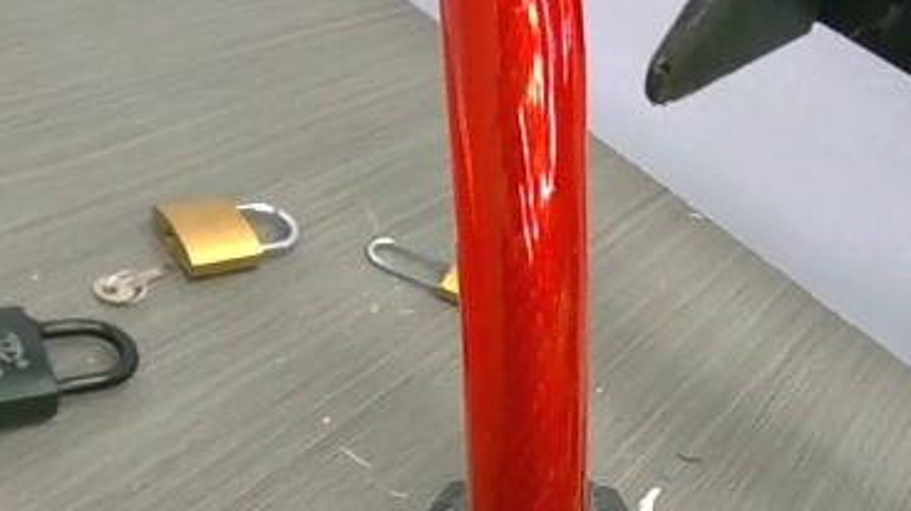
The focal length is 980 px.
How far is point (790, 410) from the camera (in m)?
0.601
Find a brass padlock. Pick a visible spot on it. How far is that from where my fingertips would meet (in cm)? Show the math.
Where the fingertips would meet: at (519, 507), depth ≈ 14.9 cm
Brass padlock: at (212, 236), depth ≈ 49.3 cm
Forward = object depth - fingertip depth = 49.3 - 14.9 = 34.4 cm
Right of the fingertips ≈ -16.1 cm
Down from the fingertips ≈ -9.8 cm
Straight-line distance = √(forward² + right² + down²) = √(34.4² + (-16.1)² + (-9.8)²) = 39.2 cm
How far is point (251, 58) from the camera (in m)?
0.648
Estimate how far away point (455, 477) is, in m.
0.469
